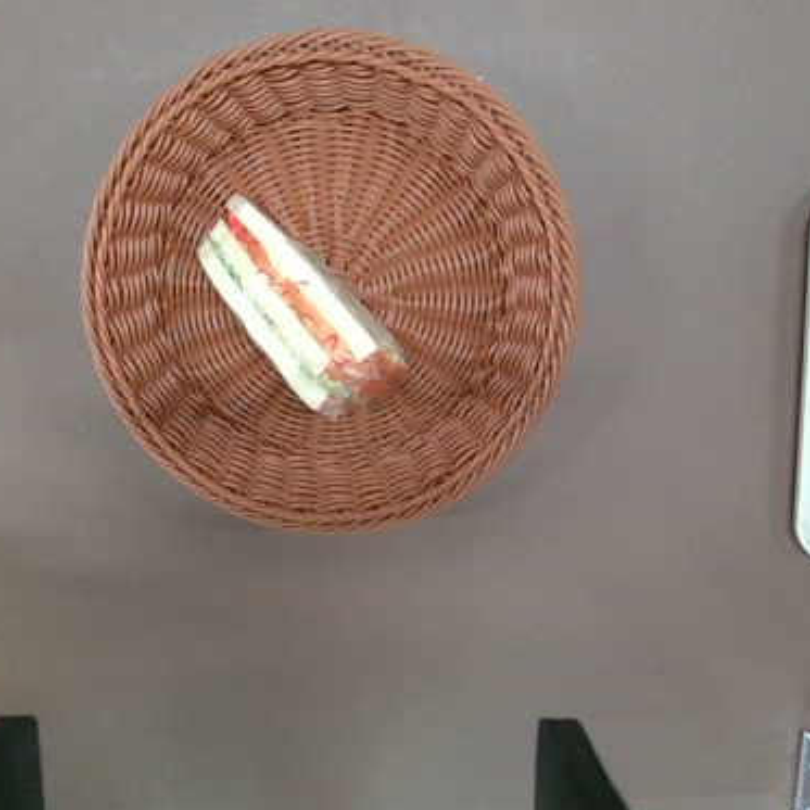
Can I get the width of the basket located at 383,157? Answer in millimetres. Roughly 289 mm.
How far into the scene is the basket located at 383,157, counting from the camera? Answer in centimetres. I'd say 51.2 cm.
